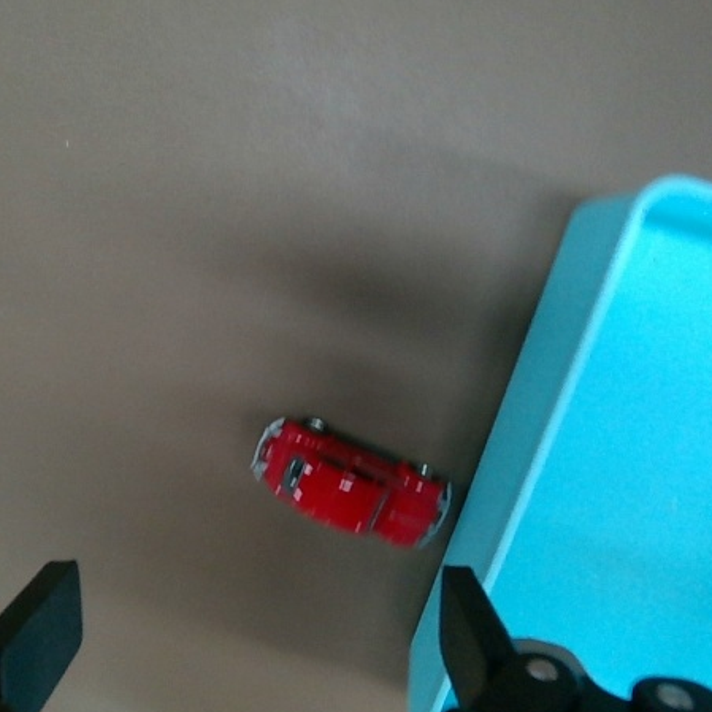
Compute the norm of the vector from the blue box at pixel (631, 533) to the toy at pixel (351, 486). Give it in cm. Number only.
17.6

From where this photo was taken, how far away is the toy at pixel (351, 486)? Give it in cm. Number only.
32.8

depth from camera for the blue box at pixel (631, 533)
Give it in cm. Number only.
36.1

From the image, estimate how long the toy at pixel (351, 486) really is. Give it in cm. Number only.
11.3

